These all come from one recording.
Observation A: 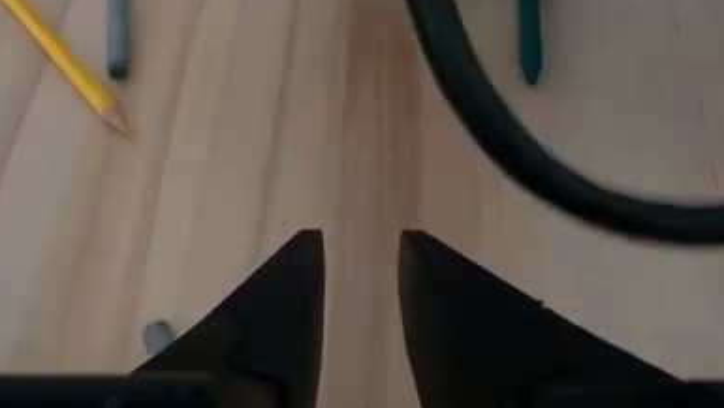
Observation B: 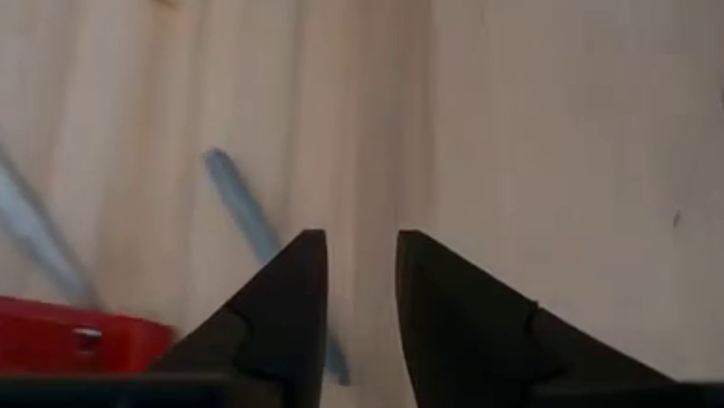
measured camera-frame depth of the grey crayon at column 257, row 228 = 7.8 in.
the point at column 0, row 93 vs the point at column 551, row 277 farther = The point at column 0, row 93.
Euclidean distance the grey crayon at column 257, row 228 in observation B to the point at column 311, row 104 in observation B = 2.0 in.
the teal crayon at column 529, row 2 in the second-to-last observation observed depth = 9.4 in.
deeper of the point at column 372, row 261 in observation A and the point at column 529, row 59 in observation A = The point at column 529, row 59 in observation A.
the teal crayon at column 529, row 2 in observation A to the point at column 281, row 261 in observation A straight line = 7.5 in.
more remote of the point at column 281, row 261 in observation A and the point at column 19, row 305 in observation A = The point at column 19, row 305 in observation A.
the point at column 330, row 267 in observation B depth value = 7.8 in.
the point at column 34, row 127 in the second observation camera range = 8.8 in.
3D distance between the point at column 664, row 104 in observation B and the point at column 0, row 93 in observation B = 9.7 in.
